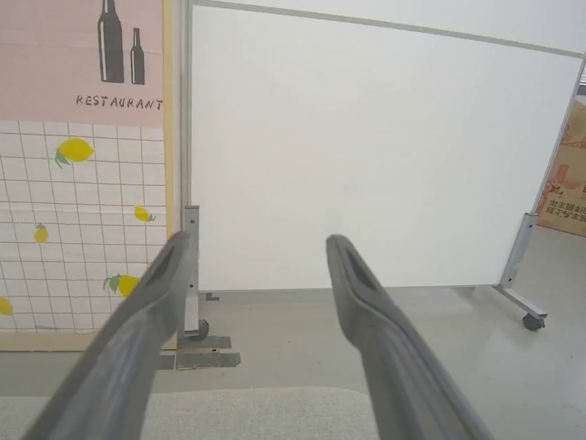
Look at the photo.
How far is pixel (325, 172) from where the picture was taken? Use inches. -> 40.4 in
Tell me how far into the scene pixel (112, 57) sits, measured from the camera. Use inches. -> 24.9 in
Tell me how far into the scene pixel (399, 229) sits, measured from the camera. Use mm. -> 1160 mm
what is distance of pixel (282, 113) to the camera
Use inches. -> 36.8 in
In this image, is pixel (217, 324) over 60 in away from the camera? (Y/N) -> N
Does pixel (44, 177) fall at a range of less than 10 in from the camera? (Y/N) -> N
